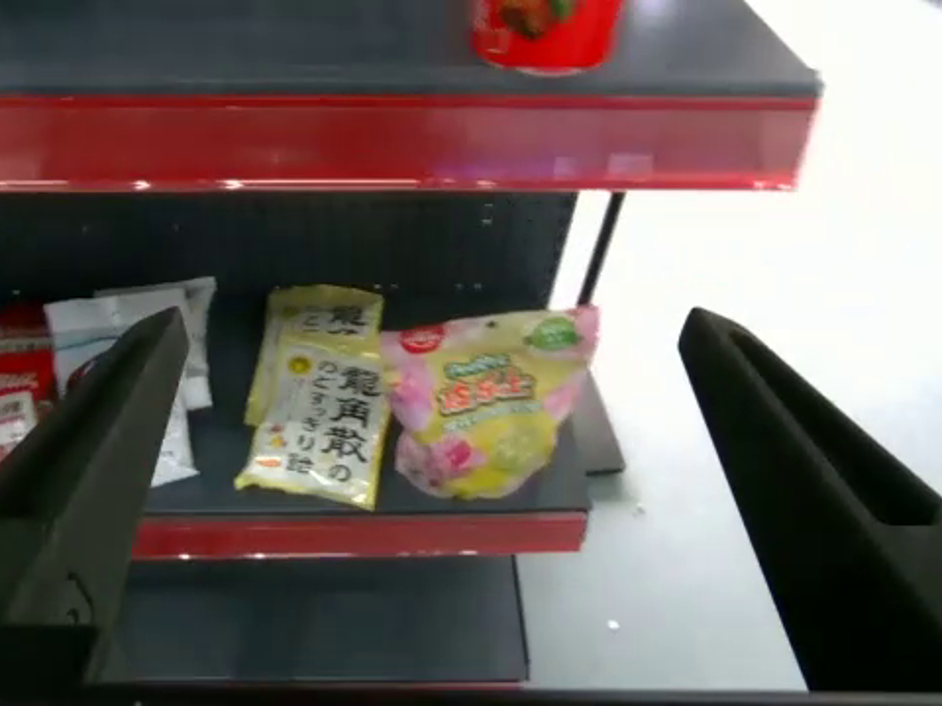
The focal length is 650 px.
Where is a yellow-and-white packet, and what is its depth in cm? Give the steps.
Pixel: (324, 393)
Opposite edges: (267, 413), (383, 433)
Apparent span = √((383 - 267)² + (433 - 413)²) = 118 px
Actual span ≈ 11.7 cm
Distance from the camera = focal length · actual span / apparent span = 650 · 11.7 / 118 = 64.4 cm
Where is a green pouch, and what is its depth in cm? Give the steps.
Pixel: (491, 403)
Opposite edges: (394, 417), (578, 396)
Apparent span = √((578 - 394)² + (417 - 396)²) = 185 px
Actual span ≈ 15.7 cm
Distance from the camera = focal length · actual span / apparent span = 650 · 15.7 / 185 = 55.2 cm
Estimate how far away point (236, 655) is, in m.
0.894
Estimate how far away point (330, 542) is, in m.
0.624
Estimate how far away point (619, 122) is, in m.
0.281
